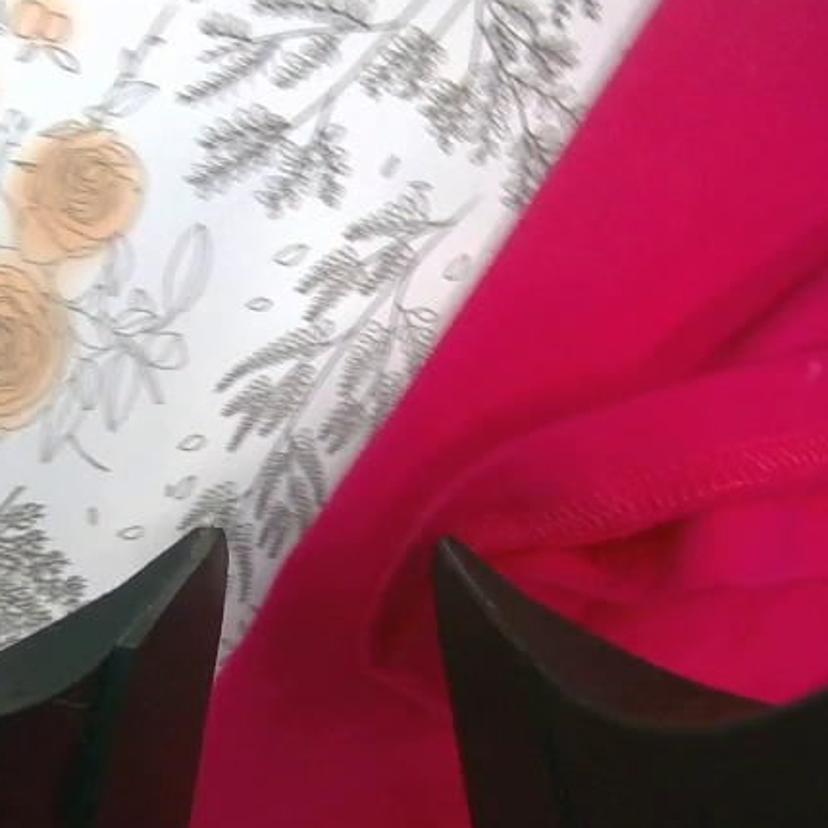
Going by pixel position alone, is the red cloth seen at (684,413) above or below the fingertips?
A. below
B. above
B
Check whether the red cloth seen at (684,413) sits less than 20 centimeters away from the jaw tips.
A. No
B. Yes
B
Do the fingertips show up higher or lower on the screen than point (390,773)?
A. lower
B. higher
B
